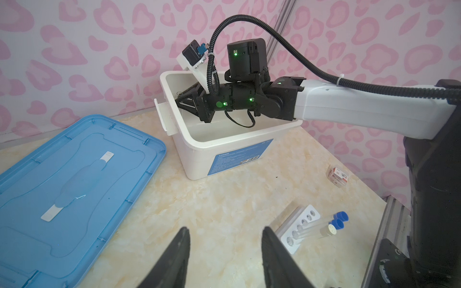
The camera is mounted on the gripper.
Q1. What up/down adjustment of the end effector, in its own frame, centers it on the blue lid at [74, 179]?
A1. 13.7 centimeters down

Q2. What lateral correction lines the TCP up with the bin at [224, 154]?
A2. 0.5 centimeters to the right

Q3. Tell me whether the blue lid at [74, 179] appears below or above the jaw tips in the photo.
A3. above

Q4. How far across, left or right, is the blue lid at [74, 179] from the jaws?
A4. 32.4 centimeters to the left

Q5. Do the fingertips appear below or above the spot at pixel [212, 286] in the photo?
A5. above

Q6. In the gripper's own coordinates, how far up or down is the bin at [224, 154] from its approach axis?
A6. 10.0 centimeters down

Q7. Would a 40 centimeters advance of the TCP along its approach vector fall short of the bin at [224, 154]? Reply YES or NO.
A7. NO

